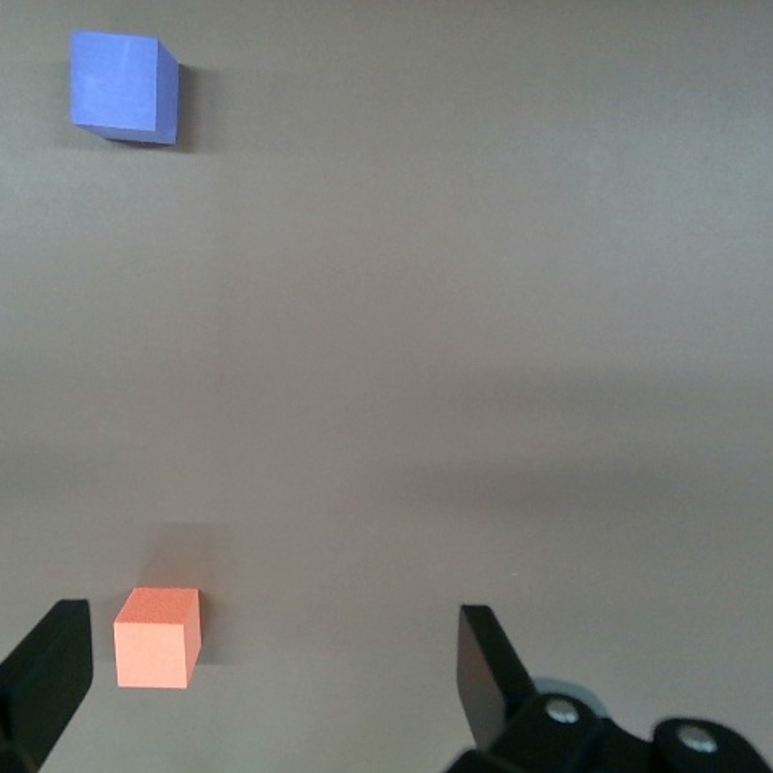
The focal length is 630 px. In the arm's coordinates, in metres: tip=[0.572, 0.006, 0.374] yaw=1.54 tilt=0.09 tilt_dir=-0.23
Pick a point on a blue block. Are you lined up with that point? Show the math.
Blue block: pixel (121, 73)
Spot straight below the gripper: (311, 370)
Error right in the image ≈ -0.127 m
Error up in the image ≈ 0.220 m
Image right, in the arm's axes = (cos(yaw), sin(yaw)) = (cos(1.54), sin(1.54)) = (0.031, 1.000)
Image up, in the arm's axes = (-sin(yaw), cos(yaw)) = (-1.000, 0.031)
Move = error right · image right + error up · image up = -0.127 · (0.031, 1.000) + 0.220 · (-1.000, 0.031) = (-0.224, -0.120) m
Target = tip + move = (0.572, 0.006) + (-0.224, -0.120) = (0.348, -0.114) m
Length of the move = √((-0.224)² + (-0.120)²) = 0.254 m
Lined up (within 0.02 m)? 0.254 ≥ 0.02, so no
